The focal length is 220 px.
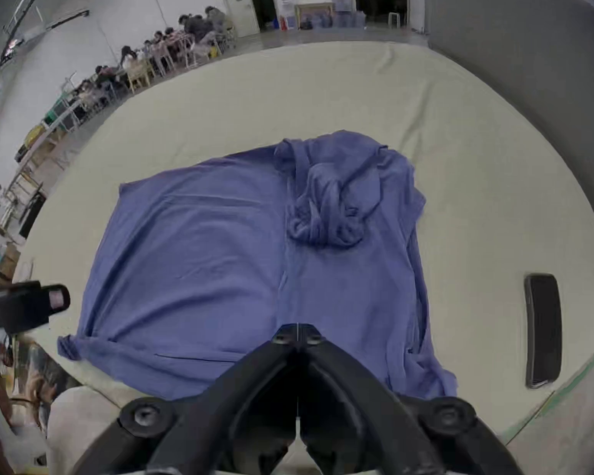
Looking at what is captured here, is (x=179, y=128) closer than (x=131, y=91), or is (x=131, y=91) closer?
(x=179, y=128)

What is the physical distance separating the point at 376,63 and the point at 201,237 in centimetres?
77.9

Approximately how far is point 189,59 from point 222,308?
18.046ft

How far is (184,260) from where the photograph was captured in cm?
26.5

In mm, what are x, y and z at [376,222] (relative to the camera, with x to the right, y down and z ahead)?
(94, -17, 248)

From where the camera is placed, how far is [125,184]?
39.9 centimetres

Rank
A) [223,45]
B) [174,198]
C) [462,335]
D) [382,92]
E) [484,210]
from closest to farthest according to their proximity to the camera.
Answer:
[462,335]
[484,210]
[174,198]
[382,92]
[223,45]

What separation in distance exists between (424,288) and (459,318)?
58 mm

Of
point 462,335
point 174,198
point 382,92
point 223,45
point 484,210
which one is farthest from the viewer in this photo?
point 223,45

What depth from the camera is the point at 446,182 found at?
0.278 m

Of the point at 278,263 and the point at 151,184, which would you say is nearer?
the point at 278,263

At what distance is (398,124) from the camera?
14.13 inches

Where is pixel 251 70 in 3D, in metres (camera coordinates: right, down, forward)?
(-0.177, -0.643, 0.670)

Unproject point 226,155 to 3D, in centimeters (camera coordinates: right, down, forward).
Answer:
(-13.3, -15.5, 37.9)

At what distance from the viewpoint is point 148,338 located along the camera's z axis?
0.709ft

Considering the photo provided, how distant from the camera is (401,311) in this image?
19.5cm

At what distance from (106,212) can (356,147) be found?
0.530 meters

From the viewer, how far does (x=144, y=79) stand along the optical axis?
3422 mm

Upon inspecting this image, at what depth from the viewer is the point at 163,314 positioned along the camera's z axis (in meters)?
0.230

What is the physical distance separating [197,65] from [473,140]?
4.911m

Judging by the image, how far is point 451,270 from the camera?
216mm

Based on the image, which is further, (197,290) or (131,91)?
(131,91)

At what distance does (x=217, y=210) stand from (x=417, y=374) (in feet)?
1.044
